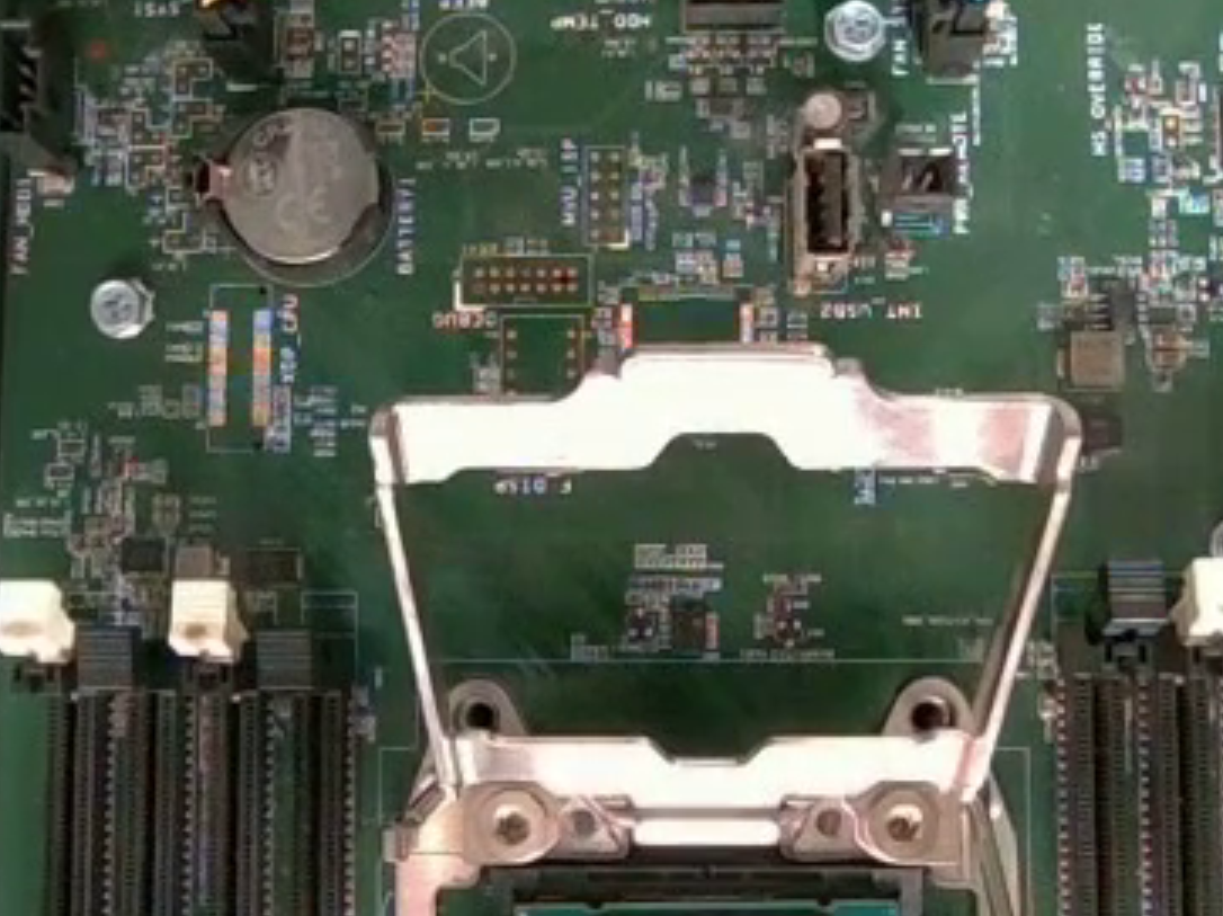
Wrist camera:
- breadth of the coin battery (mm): 20
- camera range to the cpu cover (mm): 168
